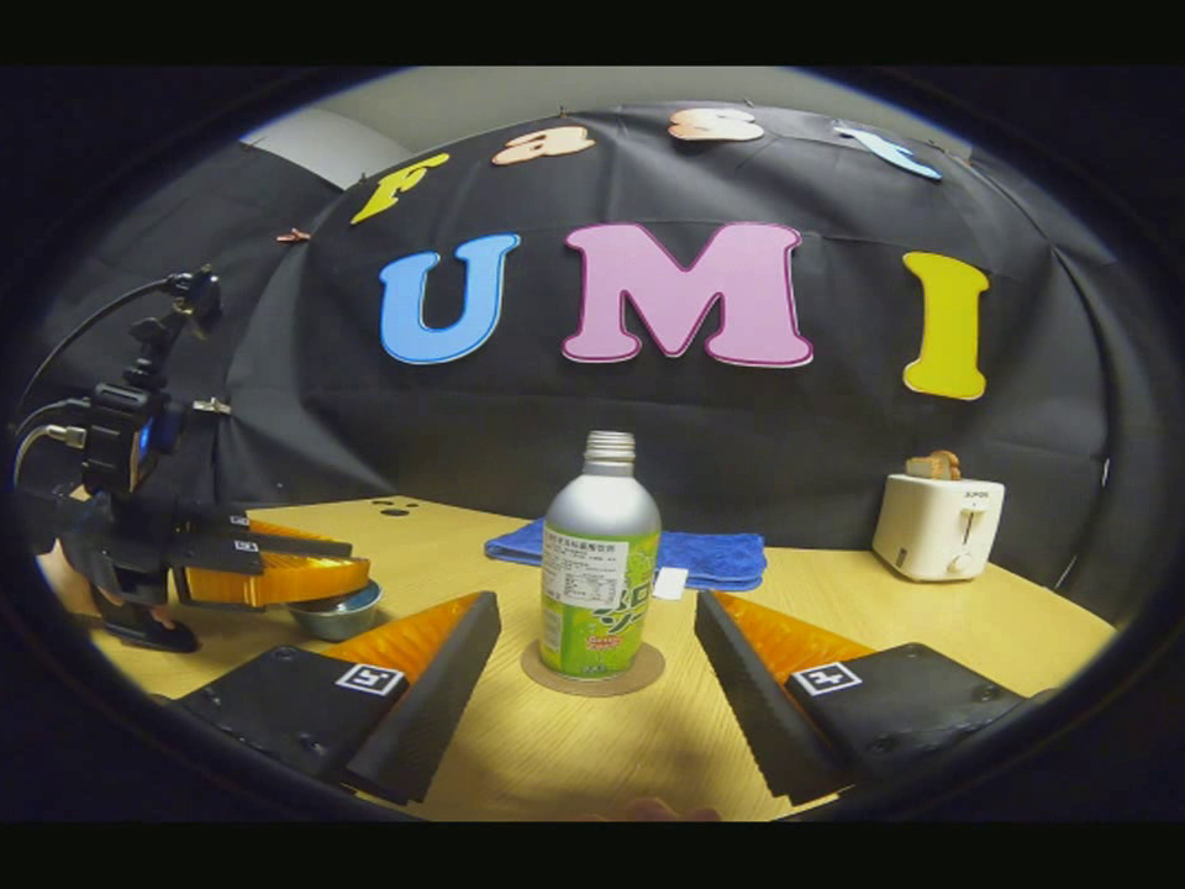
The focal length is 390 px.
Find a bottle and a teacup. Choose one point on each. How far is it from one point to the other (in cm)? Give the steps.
Bottle: pixel (600, 580), depth ~ 20.8 cm
Teacup: pixel (337, 614), depth ~ 20.5 cm
Offset across the image ~ 18.8 cm
Depth offset = 20.8 - 20.5 = 0.3 cm
Total distance = sqrt(offset across the image**2 + depth offset**2) = sqrt(18.8**2 + 0.3**2) = 18.8 cm
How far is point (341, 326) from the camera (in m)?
0.717
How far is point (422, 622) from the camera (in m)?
0.118
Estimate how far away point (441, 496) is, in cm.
74.5
